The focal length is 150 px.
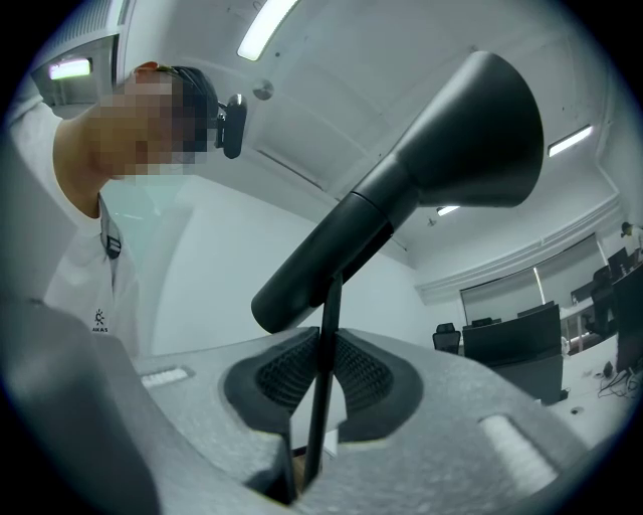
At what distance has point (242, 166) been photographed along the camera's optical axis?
178.2 cm

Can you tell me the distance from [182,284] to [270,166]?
1984 mm

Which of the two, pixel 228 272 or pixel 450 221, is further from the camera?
pixel 450 221

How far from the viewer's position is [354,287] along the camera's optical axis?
196.5 centimetres

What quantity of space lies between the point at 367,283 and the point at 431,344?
2.538m

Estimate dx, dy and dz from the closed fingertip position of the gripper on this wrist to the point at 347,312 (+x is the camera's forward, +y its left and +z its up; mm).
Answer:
(1623, -296, -618)

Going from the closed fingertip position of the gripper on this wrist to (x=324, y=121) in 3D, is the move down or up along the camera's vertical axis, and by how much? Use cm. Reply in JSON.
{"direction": "up", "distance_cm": 145.5}

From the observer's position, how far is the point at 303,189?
2.339 m

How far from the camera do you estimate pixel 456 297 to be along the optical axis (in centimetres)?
277.4

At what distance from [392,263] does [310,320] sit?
7.388 ft

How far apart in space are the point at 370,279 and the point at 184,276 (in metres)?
2.228

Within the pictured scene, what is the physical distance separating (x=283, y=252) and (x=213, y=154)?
170.5 cm

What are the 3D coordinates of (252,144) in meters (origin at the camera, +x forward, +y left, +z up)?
(1.964, 1.111, 1.768)

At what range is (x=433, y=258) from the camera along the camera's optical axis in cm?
329.7

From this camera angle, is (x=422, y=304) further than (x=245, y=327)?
Yes

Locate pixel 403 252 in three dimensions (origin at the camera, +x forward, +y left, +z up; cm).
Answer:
(380.2, -216.7, 7.7)

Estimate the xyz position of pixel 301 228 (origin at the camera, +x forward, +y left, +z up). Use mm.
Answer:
(1814, 254, 328)

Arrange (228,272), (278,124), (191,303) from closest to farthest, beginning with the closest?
(191,303) < (228,272) < (278,124)

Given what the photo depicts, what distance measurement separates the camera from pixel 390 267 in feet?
9.192

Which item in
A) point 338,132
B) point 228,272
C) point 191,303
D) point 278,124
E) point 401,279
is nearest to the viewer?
point 191,303

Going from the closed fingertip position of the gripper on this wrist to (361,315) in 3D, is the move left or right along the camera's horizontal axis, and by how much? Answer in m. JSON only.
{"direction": "right", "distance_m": 0.500}

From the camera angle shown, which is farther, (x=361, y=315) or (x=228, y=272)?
(x=361, y=315)

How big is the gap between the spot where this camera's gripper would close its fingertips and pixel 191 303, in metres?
1.258

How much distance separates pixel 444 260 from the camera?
3.052 m

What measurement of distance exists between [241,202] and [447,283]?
4198mm

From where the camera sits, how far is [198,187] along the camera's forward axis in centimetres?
119.2

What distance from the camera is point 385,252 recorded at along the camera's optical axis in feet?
10.267
